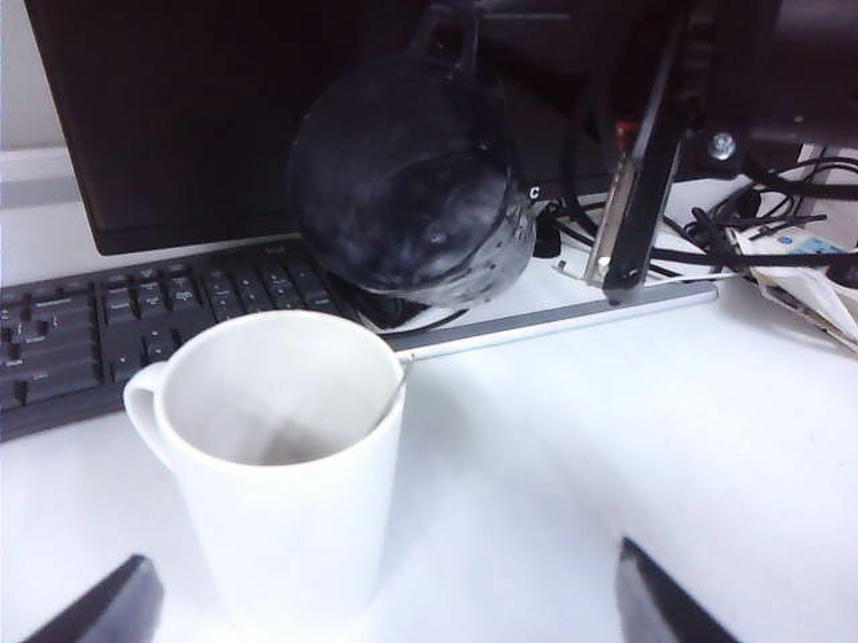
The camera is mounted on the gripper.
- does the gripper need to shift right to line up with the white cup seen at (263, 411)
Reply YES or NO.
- NO
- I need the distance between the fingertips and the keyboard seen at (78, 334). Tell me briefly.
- That's about 35.1 cm.
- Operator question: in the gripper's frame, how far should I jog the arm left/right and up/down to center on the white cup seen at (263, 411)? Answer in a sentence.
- The gripper should go 6.8 cm to the left and 8.1 cm down.
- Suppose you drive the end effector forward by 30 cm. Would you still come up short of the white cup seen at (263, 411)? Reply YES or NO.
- NO
